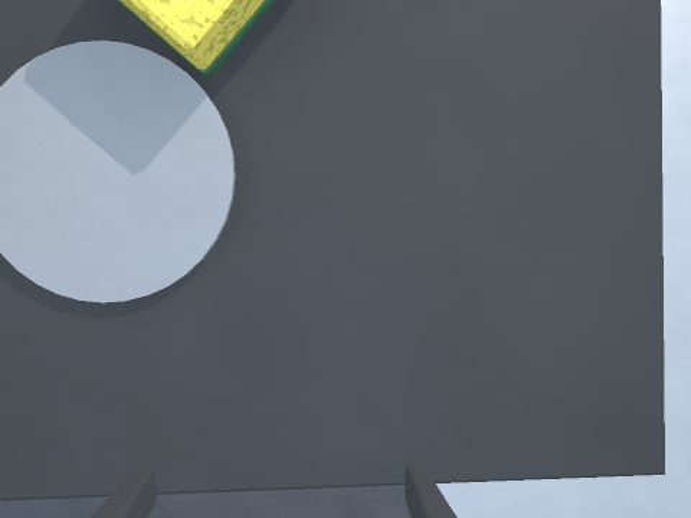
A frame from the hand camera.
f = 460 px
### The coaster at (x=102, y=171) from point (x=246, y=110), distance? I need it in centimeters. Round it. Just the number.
6

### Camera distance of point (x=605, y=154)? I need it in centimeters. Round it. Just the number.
20

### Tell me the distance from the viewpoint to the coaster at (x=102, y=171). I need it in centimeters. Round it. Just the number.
18

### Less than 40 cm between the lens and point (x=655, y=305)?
Yes.

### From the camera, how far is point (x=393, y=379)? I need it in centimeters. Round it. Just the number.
19

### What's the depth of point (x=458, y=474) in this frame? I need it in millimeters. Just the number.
196

